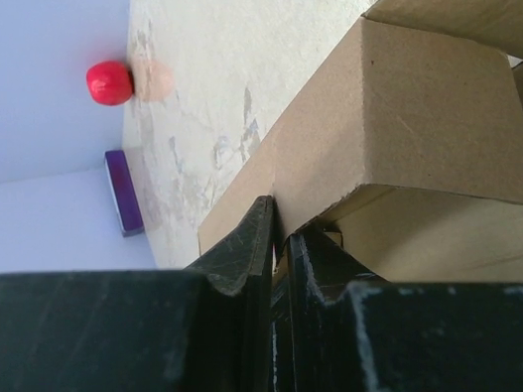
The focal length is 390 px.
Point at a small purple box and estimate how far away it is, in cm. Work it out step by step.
Pixel: (125, 199)
Edge pixels: (113, 149), (134, 234)
Size in pixels = √((134 − 113)² + (234 − 149)²) = 88 px
Actual size ≈ 19.6 cm
Depth = focal length × actual size / size in pixels = 390 × 19.6 / 88 = 86.9 cm
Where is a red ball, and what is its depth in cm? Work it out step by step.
Pixel: (110, 85)
Edge pixels: (103, 63), (117, 104)
Size in pixels = √((117 − 103)² + (104 − 63)²) = 43 px
Actual size ≈ 7.1 cm
Depth = focal length × actual size / size in pixels = 390 × 7.1 / 43 = 64.4 cm
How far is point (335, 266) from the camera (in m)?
0.083
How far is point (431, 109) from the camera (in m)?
0.096
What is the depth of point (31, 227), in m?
0.786
